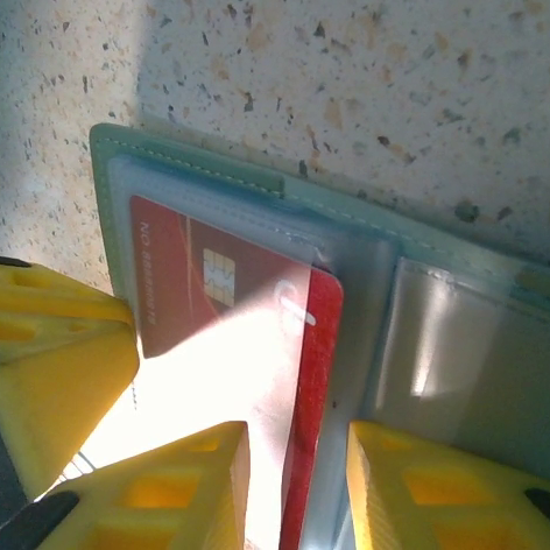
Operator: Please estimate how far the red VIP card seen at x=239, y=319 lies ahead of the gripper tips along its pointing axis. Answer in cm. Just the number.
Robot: 1.8
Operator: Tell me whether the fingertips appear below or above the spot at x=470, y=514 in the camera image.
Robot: above
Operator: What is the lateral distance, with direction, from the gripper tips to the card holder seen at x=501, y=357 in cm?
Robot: right: 3.0
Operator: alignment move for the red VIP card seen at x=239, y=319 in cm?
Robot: left: 1.3 and up: 1.8
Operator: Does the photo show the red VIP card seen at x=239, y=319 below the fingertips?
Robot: no
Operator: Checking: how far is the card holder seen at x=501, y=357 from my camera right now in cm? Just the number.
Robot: 6.7
